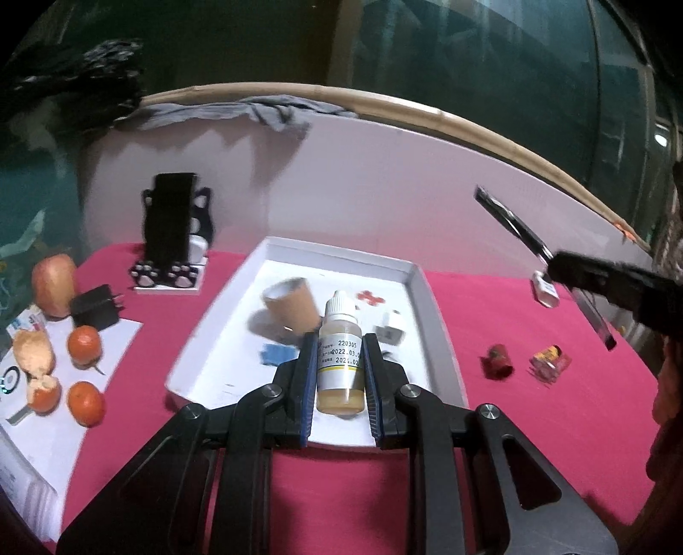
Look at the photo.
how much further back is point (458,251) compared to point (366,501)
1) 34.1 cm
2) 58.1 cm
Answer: 1
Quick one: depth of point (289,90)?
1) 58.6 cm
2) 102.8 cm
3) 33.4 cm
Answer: 3
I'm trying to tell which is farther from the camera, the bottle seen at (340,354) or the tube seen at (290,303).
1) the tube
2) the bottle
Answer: 1
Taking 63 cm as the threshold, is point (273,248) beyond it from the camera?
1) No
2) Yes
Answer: 1
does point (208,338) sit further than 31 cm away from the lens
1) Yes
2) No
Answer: 2
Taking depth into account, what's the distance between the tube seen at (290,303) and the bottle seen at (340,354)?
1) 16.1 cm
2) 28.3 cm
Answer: 1
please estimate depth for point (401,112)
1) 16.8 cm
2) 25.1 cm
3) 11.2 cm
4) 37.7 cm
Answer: 4
